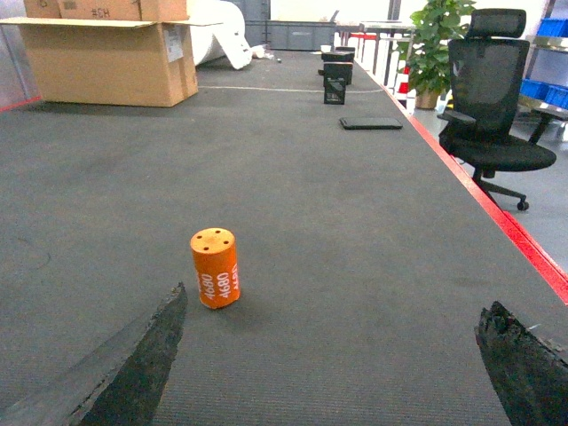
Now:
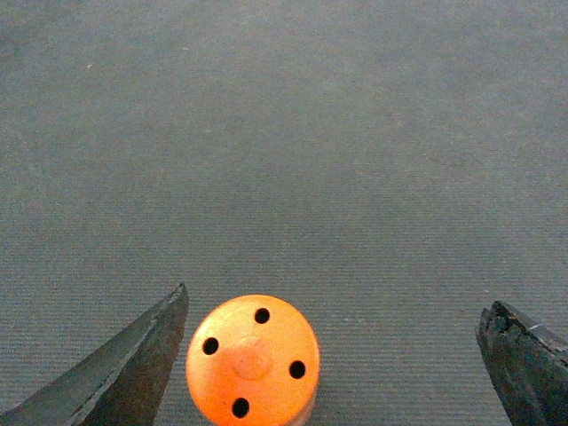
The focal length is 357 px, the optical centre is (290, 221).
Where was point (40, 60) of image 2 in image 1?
[118, 172]
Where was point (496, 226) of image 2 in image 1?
[340, 247]
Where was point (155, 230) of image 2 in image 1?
[174, 241]
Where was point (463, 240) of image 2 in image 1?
[322, 251]
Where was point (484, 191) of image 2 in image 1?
[339, 234]
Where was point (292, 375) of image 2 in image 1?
[224, 243]
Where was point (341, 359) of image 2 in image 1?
[253, 286]
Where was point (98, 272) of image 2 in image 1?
[145, 254]
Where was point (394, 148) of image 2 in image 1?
[301, 217]
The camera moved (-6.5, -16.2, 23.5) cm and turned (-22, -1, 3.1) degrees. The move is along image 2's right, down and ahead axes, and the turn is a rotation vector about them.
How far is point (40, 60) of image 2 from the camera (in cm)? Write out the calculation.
In image 1: (118, 172)
Lens distortion: small
Corrected for the turn = (118, 172) rotated by (22, 1, -3.1) degrees = (96, 29)
Disparity in x = 96 − 40 = 56 px
Pixels from centre = 96 − 290 = -194 px
Depth = (focal length × move right − pixels from centre × move ahead) / disparity = (357 × (-6.5) − (-194) × 23.5) / 56 = (-2320.5 − (-4559)) / 56 = 2238.5 / 56 = 40.0 cm
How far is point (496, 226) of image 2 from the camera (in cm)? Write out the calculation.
In image 1: (340, 247)
Lens distortion: small
Corrected for the turn = (340, 247) rotated by (22, 1, -3.1) degrees = (347, 103)
Disparity in x = 347 − 496 = -149 px
Pixels from centre = 347 − 290 = 57 px
Depth = (focal length × move right − pixels from centre × move ahead) / disparity = (357 × (-6.5) − 57 × 23.5) / (-149) = (-2320.5 − 1339.5) / (-149) = -3660 / (-149) = 24.6 cm
